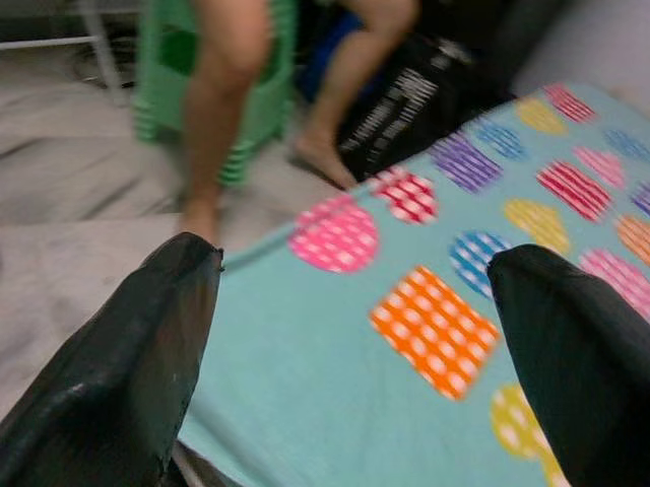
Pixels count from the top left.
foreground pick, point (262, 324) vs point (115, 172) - point (262, 324)
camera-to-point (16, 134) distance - 1013 mm
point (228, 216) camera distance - 1047 mm
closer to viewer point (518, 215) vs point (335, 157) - point (518, 215)
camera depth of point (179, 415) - 80 mm
